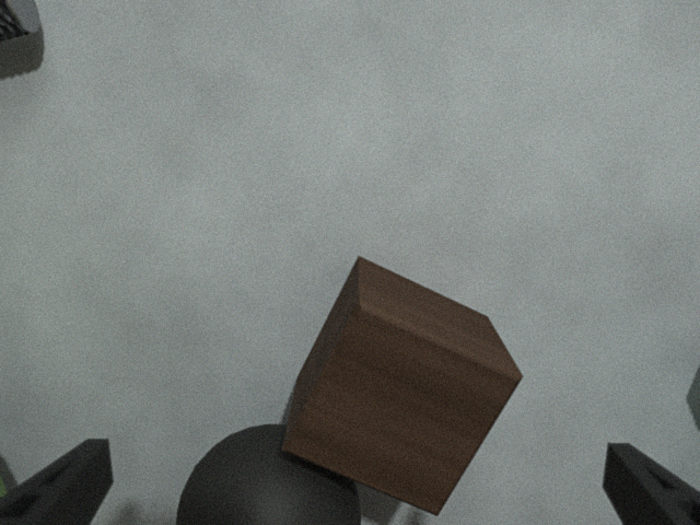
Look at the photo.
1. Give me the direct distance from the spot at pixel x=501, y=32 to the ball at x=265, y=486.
14.6 cm.
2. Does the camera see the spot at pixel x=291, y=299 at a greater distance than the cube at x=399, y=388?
Yes.
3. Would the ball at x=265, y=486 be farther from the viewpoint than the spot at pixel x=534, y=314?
No.
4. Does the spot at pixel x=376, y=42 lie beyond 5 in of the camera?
Yes.
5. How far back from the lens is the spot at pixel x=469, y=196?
19.2 cm.
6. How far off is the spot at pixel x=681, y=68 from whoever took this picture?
18.1 cm.
